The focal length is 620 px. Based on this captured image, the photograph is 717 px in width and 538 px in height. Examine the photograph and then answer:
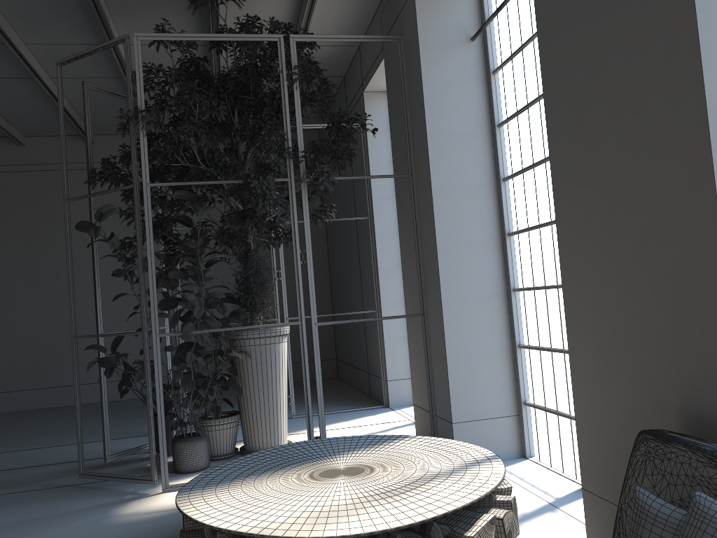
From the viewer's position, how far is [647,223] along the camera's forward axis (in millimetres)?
2318

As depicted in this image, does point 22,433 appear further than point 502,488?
Yes

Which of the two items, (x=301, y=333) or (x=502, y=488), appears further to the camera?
(x=301, y=333)

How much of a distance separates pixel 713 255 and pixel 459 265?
2684 millimetres

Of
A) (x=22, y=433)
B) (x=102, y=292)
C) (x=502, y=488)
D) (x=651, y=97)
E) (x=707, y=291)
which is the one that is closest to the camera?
(x=707, y=291)

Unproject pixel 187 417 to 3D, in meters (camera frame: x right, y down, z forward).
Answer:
(-1.90, 1.65, 6.88)

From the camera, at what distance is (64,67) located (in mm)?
7404

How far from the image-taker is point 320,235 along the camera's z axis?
10.8 metres

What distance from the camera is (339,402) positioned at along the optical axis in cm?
795

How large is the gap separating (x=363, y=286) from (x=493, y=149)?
3700 millimetres

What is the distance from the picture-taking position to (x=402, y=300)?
24.2ft

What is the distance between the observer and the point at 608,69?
2481 mm

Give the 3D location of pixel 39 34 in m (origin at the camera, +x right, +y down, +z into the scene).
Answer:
(-3.35, -2.46, 6.52)

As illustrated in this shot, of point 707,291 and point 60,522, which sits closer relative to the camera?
point 707,291

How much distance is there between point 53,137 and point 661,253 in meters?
10.0

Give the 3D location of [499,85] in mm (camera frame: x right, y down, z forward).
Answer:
(1069, -1387, 4705)

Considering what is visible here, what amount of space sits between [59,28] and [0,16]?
568 mm

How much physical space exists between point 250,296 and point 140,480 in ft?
5.66

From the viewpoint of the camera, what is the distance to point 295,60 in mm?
4914

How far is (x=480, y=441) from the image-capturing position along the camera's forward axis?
4.61 meters

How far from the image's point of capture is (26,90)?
8.03 metres

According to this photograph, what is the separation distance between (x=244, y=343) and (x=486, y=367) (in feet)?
6.87

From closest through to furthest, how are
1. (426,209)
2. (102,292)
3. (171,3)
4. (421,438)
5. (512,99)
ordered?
(421,438) < (512,99) < (426,209) < (171,3) < (102,292)
